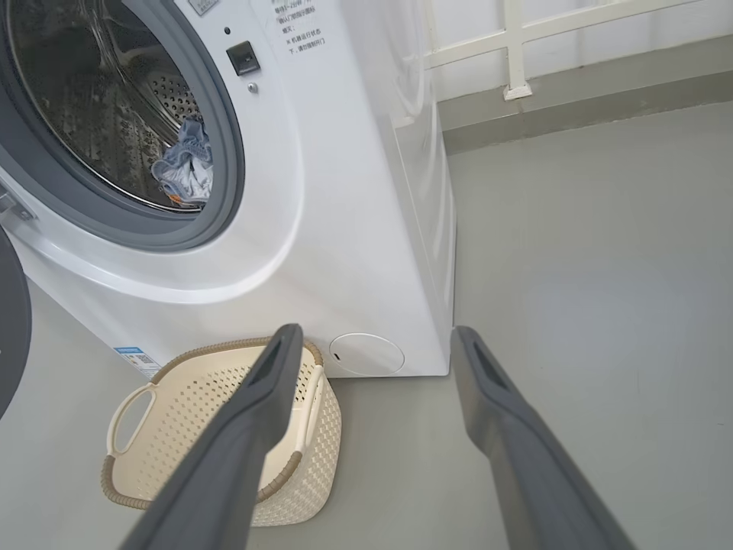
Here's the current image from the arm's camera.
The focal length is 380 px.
Q1. Can you tell how far the spot at pixel (163, 418) is from the camera?
A) 965 millimeters
B) 3091 millimeters
C) 539 millimeters
D) 1727 millimeters
A1. C) 539 millimeters

Q2. Work out how far the spot at pixel (473, 177) is from the spot at pixel (437, 219).
A) 495 millimeters
B) 281 millimeters
A2. A) 495 millimeters

Q3. Which one is less deep in the scene, the spot at pixel (437, 219) or the spot at pixel (393, 491)?
A) the spot at pixel (437, 219)
B) the spot at pixel (393, 491)
A3. B) the spot at pixel (393, 491)

Q4. Can you see whether the spot at pixel (473, 177) or the spot at pixel (682, 414) is farther from the camera?
A) the spot at pixel (473, 177)
B) the spot at pixel (682, 414)
A4. A) the spot at pixel (473, 177)

Q5. Is the spot at pixel (631, 431) less than 180 millimeters from the camera?
A) Yes
B) No
A5. B) No

